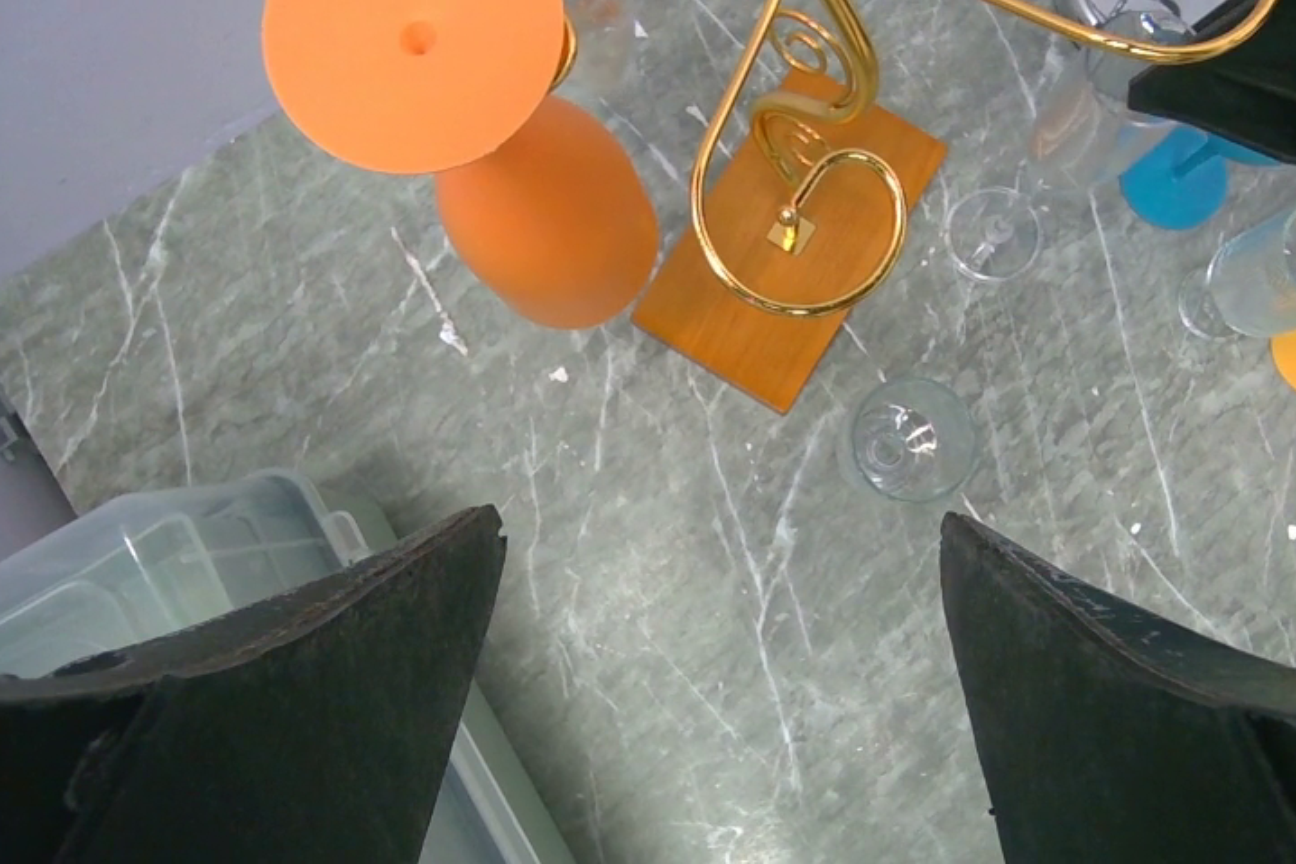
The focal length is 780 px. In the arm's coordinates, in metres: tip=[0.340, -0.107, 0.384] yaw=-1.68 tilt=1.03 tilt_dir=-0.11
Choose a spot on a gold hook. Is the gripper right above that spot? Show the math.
Gold hook: at (1145, 51)
Spot straight below the gripper: (738, 542)
Error right in the picture ≈ 0.105 m
Error up in the picture ≈ 0.122 m
Picture right, in the arm's axes = (cos(yaw), sin(yaw)) = (cos(-1.68), sin(-1.68)) = (-0.109, -0.994)
Picture up, in the arm's axes = (-sin(yaw), cos(yaw)) = (0.994, -0.109)
Move = error right × picture right + error up × picture up = 0.105 × (-0.109, -0.994) + 0.122 × (0.994, -0.109) = (0.110, -0.118) m
New position = tip + move = (0.340, -0.107) + (0.110, -0.118) = (0.450, -0.225) m
Length of the move = √(0.110² + (-0.118)²) = 0.161 m
Lined up (within 0.02 m)? 0.161 ≥ 0.02, so no
